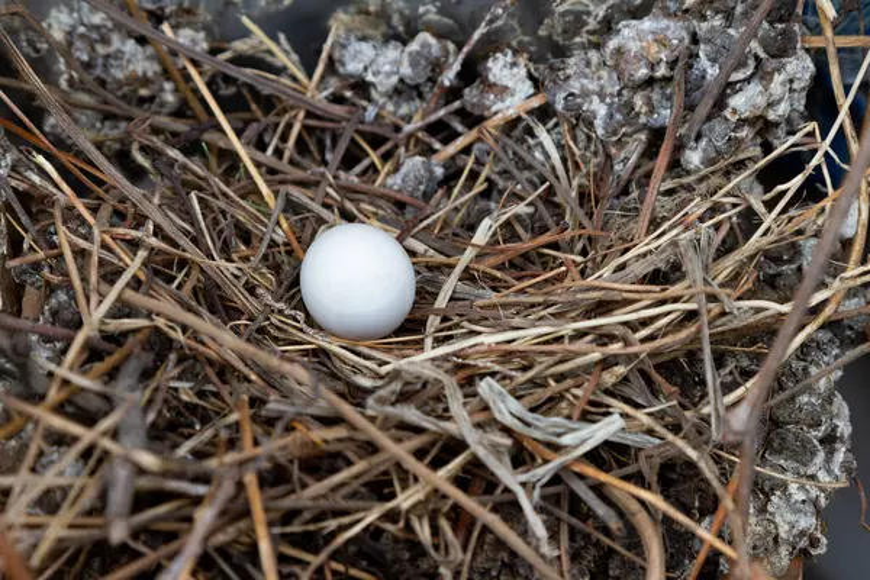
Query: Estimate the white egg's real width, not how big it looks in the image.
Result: It measures about 29 mm.
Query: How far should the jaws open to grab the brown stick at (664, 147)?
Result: 3 mm wide.
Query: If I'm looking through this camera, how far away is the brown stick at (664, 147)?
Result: Roughly 304 mm.
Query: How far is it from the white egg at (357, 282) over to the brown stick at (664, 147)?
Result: Straight line: 91 mm.
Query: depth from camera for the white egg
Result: Roughly 284 mm from the viewpoint.
